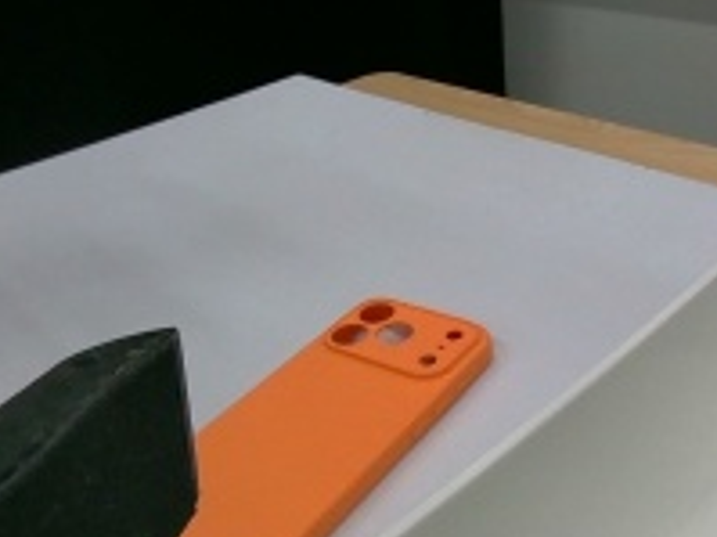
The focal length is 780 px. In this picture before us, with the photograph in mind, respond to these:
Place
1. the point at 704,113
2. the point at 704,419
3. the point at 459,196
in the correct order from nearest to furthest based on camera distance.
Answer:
the point at 704,419, the point at 459,196, the point at 704,113

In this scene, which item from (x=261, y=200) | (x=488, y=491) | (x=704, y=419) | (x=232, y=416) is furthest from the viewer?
(x=261, y=200)

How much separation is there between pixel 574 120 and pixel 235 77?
90.1 cm

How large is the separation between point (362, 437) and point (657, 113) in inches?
59.43

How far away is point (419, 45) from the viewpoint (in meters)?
1.653

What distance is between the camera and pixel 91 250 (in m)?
0.507

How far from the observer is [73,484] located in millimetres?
73

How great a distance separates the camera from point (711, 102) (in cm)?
149.8

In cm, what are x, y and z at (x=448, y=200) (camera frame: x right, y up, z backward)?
(5.7, 4.2, -48.6)

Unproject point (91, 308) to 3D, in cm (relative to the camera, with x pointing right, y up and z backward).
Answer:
(-13.8, -2.2, -44.5)

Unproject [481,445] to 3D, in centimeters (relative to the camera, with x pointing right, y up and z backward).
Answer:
(4.7, -6.8, -29.4)

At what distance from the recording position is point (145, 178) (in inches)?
23.57

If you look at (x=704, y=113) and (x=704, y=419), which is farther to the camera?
(x=704, y=113)

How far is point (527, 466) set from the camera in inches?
6.51

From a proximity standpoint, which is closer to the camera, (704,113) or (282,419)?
(282,419)

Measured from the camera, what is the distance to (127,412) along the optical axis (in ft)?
0.269

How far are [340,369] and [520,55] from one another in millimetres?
1643

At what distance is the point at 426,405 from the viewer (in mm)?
305

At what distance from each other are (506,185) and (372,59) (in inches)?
45.49

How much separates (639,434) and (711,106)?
59.06 inches

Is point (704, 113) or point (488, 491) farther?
point (704, 113)

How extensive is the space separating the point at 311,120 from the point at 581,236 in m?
0.303

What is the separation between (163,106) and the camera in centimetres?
134.7
